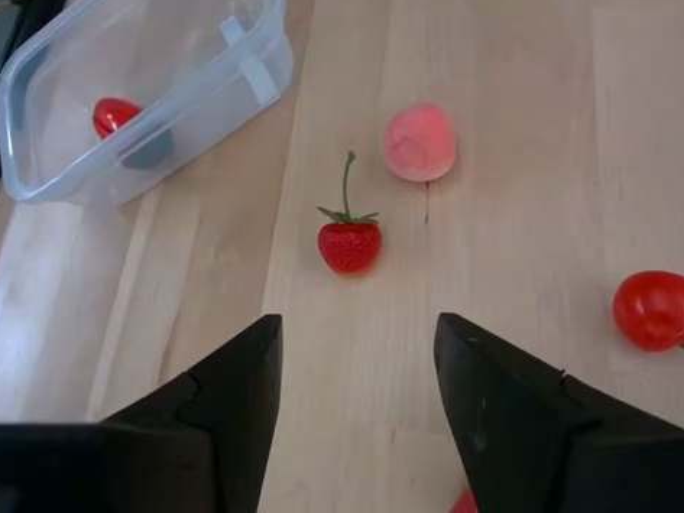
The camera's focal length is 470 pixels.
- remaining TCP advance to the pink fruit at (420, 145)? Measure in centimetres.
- 9.9 centimetres
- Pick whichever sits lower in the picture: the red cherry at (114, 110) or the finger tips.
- the finger tips
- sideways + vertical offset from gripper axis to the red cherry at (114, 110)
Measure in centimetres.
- left: 12.9 centimetres / up: 4.4 centimetres
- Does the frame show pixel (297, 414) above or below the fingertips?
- below
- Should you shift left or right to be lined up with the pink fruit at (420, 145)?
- right
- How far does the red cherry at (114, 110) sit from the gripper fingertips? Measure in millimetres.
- 229 millimetres
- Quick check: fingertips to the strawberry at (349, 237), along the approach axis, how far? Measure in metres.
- 0.089 metres
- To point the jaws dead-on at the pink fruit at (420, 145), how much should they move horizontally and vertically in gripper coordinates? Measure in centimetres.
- right: 3.0 centimetres / up: 3.3 centimetres
